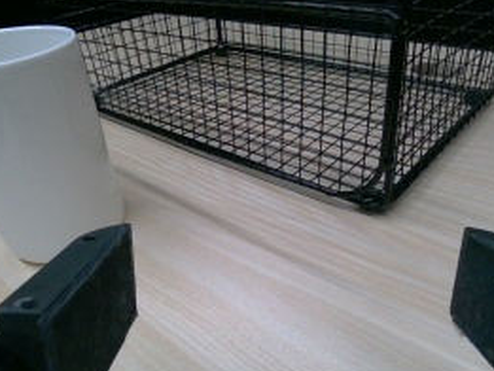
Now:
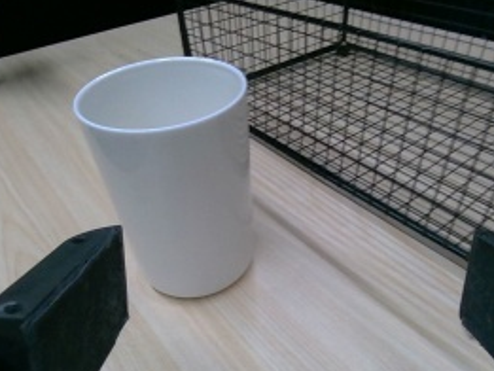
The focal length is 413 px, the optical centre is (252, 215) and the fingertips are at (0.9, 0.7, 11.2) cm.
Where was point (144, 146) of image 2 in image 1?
out of view
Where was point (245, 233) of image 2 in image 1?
[104, 189]
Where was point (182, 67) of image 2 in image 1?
[16, 36]
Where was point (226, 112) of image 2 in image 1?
[53, 53]
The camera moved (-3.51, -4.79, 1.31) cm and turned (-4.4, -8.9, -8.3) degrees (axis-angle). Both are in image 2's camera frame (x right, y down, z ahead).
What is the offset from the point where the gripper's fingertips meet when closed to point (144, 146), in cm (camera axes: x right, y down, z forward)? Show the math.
In image 1: out of view, so can't triangulate
Estimated depth: about 15.0 cm
Right of the camera = (x - centre x) * depth / focal length = (144 - 252) * 15.0 / 413 = -3.9 cm
Down from the camera = (y - centre y) * depth / focal length = (146 - 215) * 15.0 / 413 = -2.5 cm
Offset = (right, down, depth) - fingertips = (-3.9, -2.5, 15.0) - (0.9, 0.7, 11.2) = (-4.8, -3.2, 3.8) cm
Would closing now pinch that exact spot? no
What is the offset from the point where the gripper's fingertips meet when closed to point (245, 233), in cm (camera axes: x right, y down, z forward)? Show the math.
In image 1: (104, 189)
Lens distortion: small
Corrected for the turn = (104, 189) rotated by (4.4, 8.9, 8.3) degrees = (179, 143)
Parallax in y = 143 - 233 = -90 px
Pixels from centre = 143 - 215 = -72 px
Depth = (focal length * move down - pixels from centre * move ahead) / parallax = (413 * (-4.79) - (-72) * 1.31) / (-90) = (-1978.27 - (-94.32)) / (-90) = -1883.95 / (-90) = 20.9 cm
Right of the camera = (x - centre x) * depth / focal length = (245 - 252) * 20.9 / 413 = -0.4 cm
Down from the camera = (y - centre y) * depth / focal length = (233 - 215) * 20.9 / 413 = 0.9 cm
Offset = (right, down, depth) - fingertips = (-0.4, 0.9, 20.9) - (0.9, 0.7, 11.2) = (-1.3, 0.2, 9.7) cm
Would closing now pinch that exact spot? no
